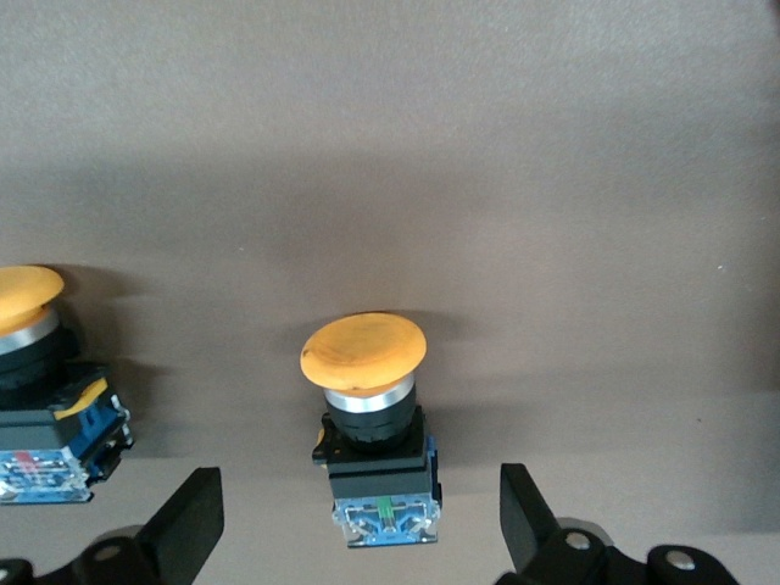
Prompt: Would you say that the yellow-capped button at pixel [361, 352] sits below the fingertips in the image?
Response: no

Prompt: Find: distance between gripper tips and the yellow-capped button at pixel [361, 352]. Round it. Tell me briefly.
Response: roughly 5 centimeters

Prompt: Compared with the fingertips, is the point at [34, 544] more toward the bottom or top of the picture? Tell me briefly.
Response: The point at [34, 544] is nearer the bottom of the picture than the fingertips.

